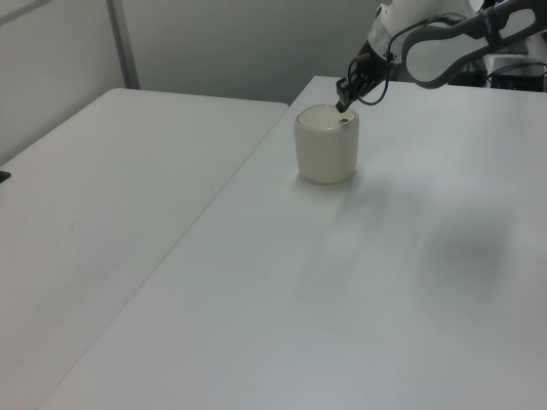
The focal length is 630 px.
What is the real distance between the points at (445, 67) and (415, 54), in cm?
5.4
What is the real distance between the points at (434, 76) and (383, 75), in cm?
19.0
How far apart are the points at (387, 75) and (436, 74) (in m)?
0.198
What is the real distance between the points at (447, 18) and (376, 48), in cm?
14.7
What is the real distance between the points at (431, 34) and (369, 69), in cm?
20.0
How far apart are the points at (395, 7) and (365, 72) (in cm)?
13.9
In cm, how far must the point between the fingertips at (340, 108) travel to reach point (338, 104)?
2.1
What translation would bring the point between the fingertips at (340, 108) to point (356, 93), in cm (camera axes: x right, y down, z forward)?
2.6, -1.3, -7.0
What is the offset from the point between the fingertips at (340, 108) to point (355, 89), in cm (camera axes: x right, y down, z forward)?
2.3, -2.1, -7.4
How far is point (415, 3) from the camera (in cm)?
106.0
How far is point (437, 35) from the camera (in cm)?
99.5
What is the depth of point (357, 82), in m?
1.222
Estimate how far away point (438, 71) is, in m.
1.013
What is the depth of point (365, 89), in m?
1.266
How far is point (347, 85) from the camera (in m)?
1.224
